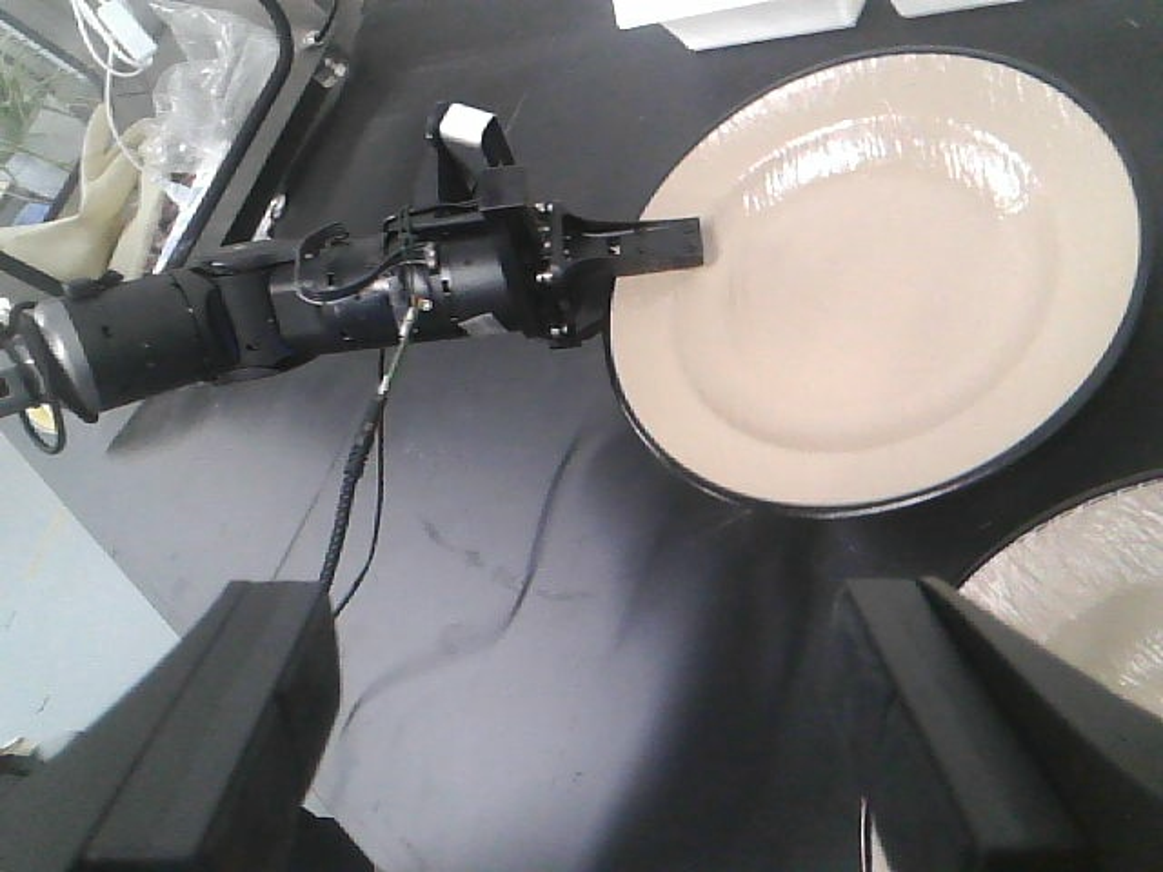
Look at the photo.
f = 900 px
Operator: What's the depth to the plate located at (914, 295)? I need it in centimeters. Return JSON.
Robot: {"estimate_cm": 37.5}
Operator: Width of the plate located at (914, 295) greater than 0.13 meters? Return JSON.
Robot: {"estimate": true}
